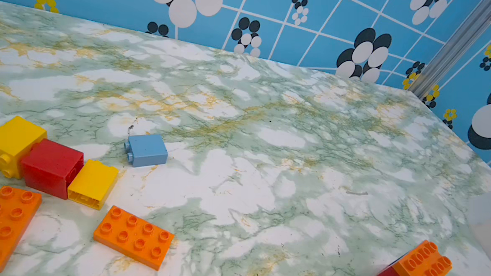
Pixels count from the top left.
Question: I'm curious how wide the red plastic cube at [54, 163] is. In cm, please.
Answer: 4.5 cm

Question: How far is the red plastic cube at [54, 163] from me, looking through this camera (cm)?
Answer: 25.4 cm

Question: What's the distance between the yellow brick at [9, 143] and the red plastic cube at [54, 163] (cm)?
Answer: 4.2 cm

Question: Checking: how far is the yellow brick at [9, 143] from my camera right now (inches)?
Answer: 9.9 in

